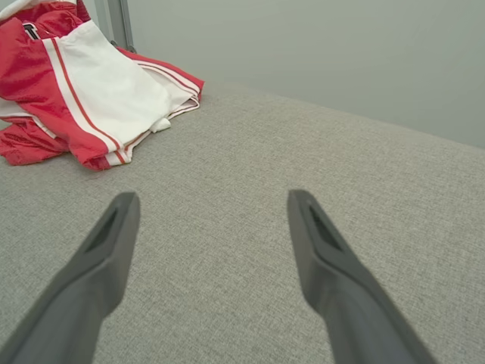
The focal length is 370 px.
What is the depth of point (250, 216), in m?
0.295
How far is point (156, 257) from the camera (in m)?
0.270
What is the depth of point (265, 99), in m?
0.492
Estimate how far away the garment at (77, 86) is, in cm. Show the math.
Actual span: about 16.4 cm
Opposite edges: (24, 164), (108, 42)
Span in the image = sqrt((108 - 24)^2 + (164 - 42)^2) = 148 px
Distance = focal length * actual span / span in the image = 370 * 16.4 / 148 = 41.0 cm
